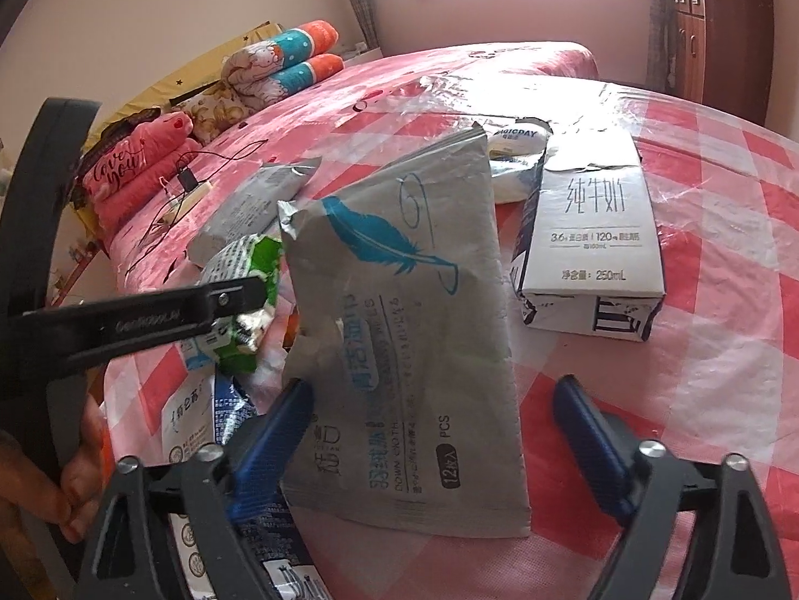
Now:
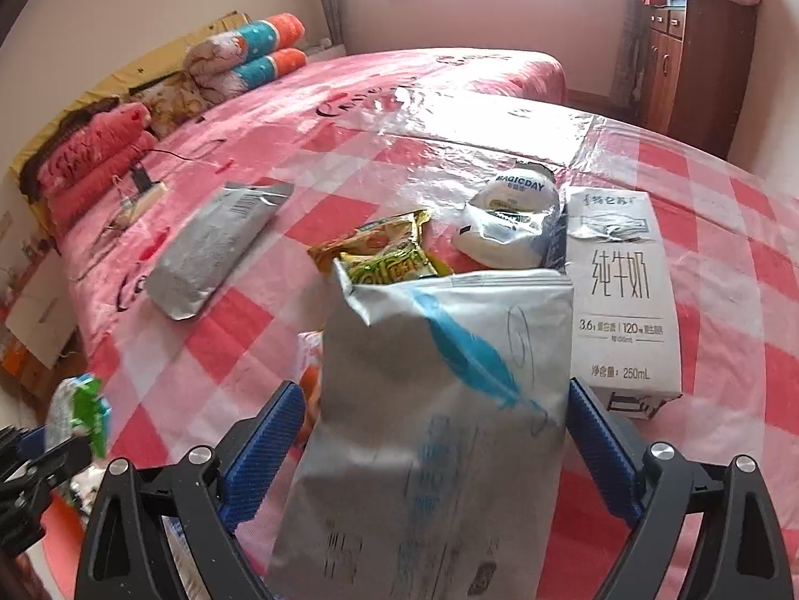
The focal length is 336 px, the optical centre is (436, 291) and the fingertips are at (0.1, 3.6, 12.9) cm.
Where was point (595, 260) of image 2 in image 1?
[571, 186]
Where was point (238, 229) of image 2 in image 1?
[271, 195]
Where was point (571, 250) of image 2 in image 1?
[547, 181]
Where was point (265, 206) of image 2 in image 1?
[295, 176]
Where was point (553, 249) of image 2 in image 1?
[538, 183]
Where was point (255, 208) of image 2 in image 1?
[286, 178]
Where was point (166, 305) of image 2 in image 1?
[205, 262]
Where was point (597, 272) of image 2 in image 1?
[572, 195]
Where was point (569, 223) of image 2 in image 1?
[548, 160]
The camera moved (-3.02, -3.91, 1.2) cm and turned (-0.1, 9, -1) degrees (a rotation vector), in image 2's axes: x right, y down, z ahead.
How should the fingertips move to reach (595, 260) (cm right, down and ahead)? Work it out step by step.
In image 1: (571, 186)
Lens distortion: noticeable, but triangulation still works here
Corrected for the turn = (571, 186) rotated by (0.1, -9, 1) degrees = (515, 192)
Parallax in x = 515 - 595 = -80 px
Pixels from centre = 515 - 436 = 79 px
Depth = (focal length * move right - pixels from centre * move ahead) / parallax = (336 * (-3.02) - 79 * 1.2) / (-80) = (-1014.72 - 94.8) / (-80) = -1109.52 / (-80) = 13.9 cm
Right of the camera: about 7.3 cm
Down from the camera: about -1.4 cm
Offset = (right, down, depth) - fingertips = (7.3, -1.4, 13.9) - (0.1, 3.6, 12.9) = (7.2, -5.0, 1.0) cm
Between the fingers? no
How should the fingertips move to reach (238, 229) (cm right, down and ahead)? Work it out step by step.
In image 1: (271, 195)
Lens distortion: too large to triangulate
Estimated depth: about 21.7 cm
Right of the camera: about -14.8 cm
Down from the camera: about -4.7 cm
Offset = (right, down, depth) - fingertips = (-14.8, -4.7, 21.7) - (0.1, 3.6, 12.9) = (-14.9, -8.3, 8.8) cm
Between the fingers? no
